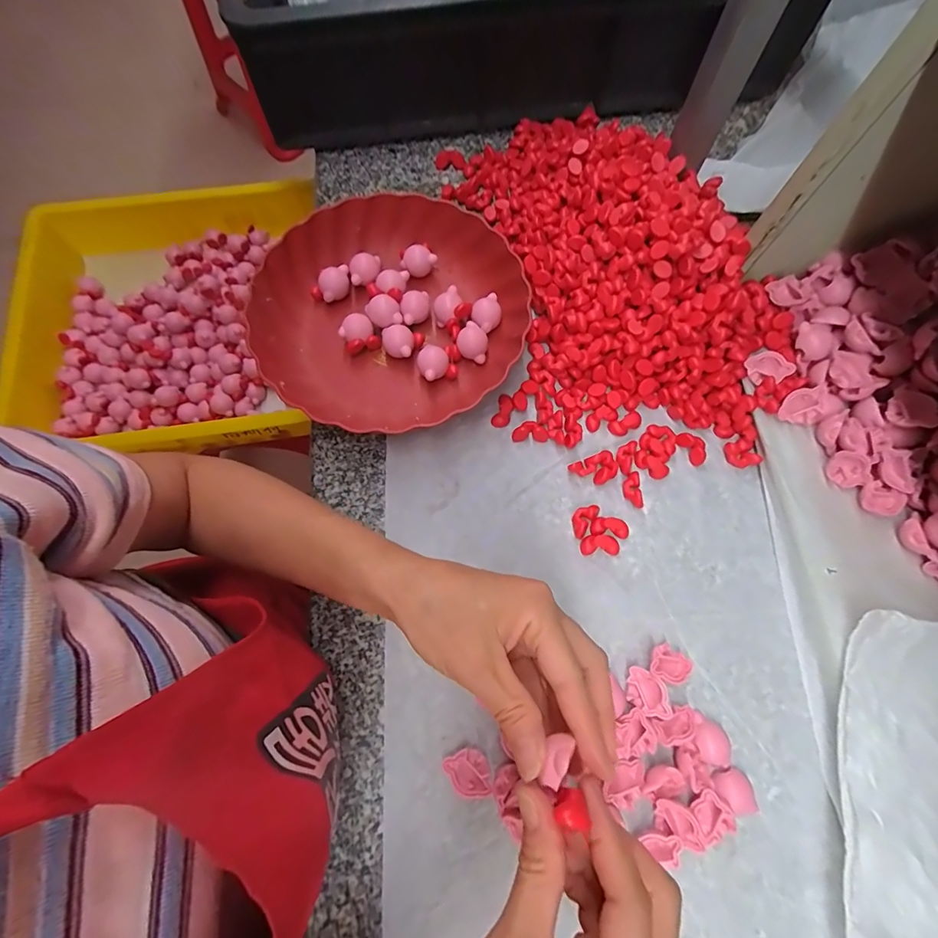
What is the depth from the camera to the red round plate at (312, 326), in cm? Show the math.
Edges: (246, 312), (529, 312)
True span across the view ≈ 26.6 cm
Span in the image = 529 − 246 = 283 px
Focal length ≈ 450 px
Distance = focal length × true span / span in the image = 450 × 26.6 / 283 = 42.3 cm
